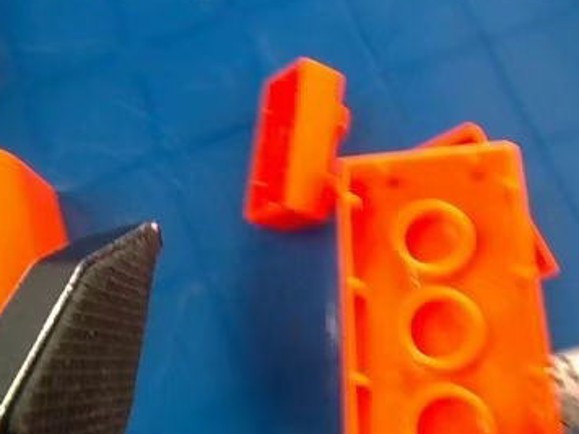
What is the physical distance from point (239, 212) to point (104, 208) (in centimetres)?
2.8

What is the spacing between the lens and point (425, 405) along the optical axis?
0.101 meters

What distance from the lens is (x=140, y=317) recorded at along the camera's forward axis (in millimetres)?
93

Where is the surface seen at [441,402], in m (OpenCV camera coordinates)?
(0.024, 0.029, 0.102)

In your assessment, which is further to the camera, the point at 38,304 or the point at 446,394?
the point at 446,394

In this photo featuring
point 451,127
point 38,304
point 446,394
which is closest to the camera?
point 38,304

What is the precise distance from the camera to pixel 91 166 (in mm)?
137

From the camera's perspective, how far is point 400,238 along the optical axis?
0.110 meters

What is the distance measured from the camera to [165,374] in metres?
0.125

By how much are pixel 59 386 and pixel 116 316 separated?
0.68 inches

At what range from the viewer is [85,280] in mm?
76

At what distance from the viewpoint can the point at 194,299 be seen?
0.420 ft

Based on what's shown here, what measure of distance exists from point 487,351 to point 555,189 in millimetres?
48

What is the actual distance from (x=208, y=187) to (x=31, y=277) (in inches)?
2.46

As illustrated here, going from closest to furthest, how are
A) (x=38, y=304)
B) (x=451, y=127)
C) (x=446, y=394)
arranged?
(x=38, y=304) → (x=446, y=394) → (x=451, y=127)

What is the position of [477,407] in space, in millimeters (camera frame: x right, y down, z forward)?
(29, 29, 99)

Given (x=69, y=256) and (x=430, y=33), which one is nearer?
(x=69, y=256)

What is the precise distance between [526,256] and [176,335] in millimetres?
67

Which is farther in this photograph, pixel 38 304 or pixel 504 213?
pixel 504 213

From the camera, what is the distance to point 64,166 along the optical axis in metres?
0.137

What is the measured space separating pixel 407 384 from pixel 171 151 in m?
0.069

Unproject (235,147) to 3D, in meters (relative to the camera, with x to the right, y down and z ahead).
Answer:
(-0.012, -0.015, 0.140)

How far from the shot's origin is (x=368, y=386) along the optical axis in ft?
0.346
